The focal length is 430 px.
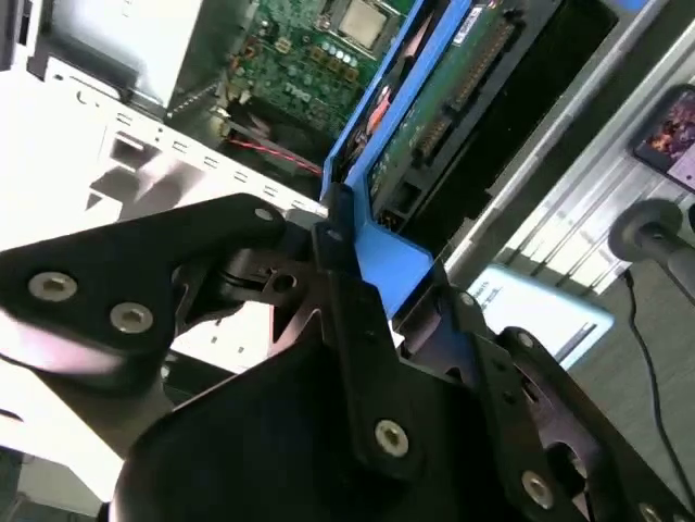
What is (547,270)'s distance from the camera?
21.52 inches

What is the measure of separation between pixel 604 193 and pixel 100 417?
553mm

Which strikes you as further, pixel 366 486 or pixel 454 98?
pixel 454 98

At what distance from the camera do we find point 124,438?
0.062m

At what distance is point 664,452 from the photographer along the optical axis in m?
2.043

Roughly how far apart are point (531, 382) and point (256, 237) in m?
0.079

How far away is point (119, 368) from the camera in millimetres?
63

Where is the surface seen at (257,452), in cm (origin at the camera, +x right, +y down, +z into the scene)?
(-1.3, 2.8, 6.1)

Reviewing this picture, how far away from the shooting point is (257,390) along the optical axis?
7.0 centimetres

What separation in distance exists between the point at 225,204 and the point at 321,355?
0.154 ft

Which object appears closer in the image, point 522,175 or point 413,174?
point 413,174

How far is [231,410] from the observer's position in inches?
2.55

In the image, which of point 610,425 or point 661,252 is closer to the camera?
point 610,425

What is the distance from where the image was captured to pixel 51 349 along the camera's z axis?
62mm

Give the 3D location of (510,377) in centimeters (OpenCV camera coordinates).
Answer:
(3.6, 2.6, 9.3)

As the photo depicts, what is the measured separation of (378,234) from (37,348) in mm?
88

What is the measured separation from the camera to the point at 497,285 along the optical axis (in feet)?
1.731

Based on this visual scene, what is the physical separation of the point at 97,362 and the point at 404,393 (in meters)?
0.049

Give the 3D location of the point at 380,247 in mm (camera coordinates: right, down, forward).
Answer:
(10, -3, 129)

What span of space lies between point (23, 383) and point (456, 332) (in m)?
0.090

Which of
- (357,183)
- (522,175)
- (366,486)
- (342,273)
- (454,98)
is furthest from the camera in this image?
(522,175)

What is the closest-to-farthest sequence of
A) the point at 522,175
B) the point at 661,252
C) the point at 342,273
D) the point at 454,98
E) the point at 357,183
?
the point at 342,273 → the point at 454,98 → the point at 357,183 → the point at 522,175 → the point at 661,252

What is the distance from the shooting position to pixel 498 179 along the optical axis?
0.126 m
